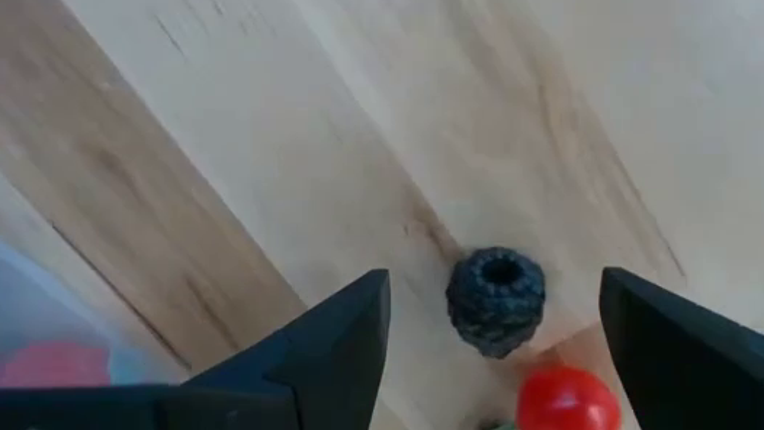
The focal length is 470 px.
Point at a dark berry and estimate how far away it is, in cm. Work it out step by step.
Position in the image: (494, 301)
Edge pixels: (496, 247), (496, 358)
Apparent size = 358 − 247 = 111 px
True size ≈ 2.7 cm
Depth = focal length × true size / apparent size = 470 × 2.7 / 111 = 11.4 cm
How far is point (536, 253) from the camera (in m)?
0.117
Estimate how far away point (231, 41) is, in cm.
10.6
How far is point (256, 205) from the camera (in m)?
0.117
